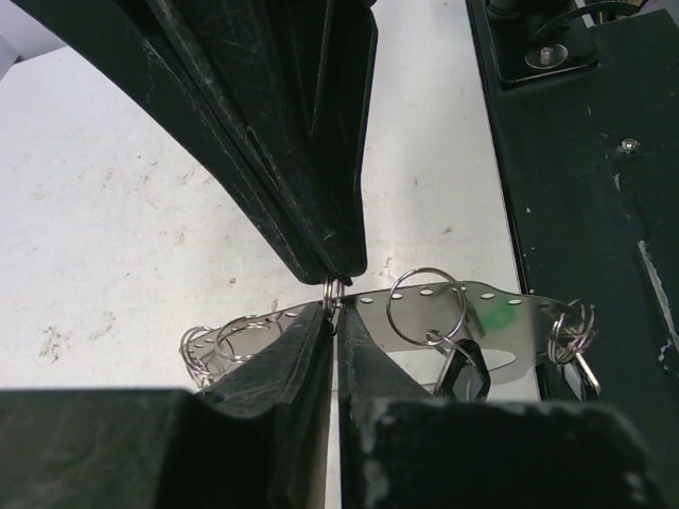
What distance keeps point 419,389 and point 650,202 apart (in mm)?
254

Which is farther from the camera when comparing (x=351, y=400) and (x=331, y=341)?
(x=331, y=341)

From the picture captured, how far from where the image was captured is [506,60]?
35.9 centimetres

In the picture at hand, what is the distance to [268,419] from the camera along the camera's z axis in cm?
5.4

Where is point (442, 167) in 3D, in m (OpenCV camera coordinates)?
(0.075, -0.063, 0.331)

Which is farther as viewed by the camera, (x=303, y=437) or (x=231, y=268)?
(x=231, y=268)

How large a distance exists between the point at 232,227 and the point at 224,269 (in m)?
0.040

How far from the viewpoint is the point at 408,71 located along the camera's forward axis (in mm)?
404

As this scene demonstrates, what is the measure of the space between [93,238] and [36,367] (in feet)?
0.403

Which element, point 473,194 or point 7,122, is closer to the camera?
point 473,194

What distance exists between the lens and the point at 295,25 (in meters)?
0.105

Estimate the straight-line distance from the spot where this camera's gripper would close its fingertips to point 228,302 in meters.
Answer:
0.194

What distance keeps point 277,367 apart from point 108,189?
435 mm

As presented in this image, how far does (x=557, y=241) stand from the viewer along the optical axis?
0.268 meters

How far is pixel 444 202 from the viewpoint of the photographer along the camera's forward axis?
312 millimetres

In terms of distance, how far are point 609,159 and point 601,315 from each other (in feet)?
0.360

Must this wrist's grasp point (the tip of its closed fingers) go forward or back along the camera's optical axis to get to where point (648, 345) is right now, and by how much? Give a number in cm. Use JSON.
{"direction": "forward", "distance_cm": 7.2}

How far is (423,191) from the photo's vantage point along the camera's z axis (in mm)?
324

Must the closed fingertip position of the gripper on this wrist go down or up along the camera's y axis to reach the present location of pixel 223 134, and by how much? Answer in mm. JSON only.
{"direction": "up", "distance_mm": 46}

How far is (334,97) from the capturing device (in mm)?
123

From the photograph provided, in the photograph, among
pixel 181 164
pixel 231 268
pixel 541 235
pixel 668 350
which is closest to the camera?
pixel 668 350

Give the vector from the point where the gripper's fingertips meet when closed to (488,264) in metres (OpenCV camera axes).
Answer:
(0.092, -0.013, 0.127)

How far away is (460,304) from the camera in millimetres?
146

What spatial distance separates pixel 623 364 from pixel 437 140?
0.200 metres

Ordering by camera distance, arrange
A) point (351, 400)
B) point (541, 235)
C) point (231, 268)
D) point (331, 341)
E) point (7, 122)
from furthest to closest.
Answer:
point (7, 122)
point (231, 268)
point (541, 235)
point (331, 341)
point (351, 400)

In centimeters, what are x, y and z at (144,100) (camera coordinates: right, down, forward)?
(-4.4, -3.5, 10.5)

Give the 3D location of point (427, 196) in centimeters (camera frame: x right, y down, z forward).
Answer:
(6.1, -4.0, 32.0)
